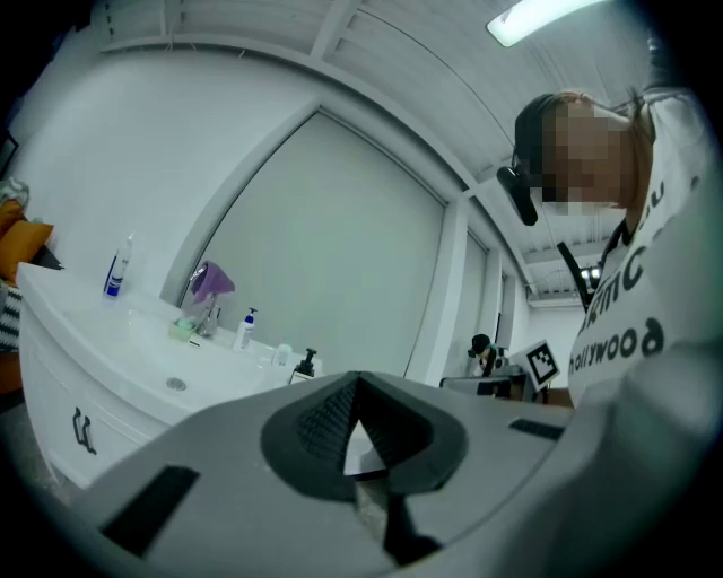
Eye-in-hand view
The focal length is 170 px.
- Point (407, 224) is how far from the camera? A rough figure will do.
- 138cm
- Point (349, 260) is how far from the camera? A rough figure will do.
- 110cm
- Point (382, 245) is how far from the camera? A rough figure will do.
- 123cm
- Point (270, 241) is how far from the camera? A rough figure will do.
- 87cm
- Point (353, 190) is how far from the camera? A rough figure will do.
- 115cm
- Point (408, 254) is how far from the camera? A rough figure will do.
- 135cm
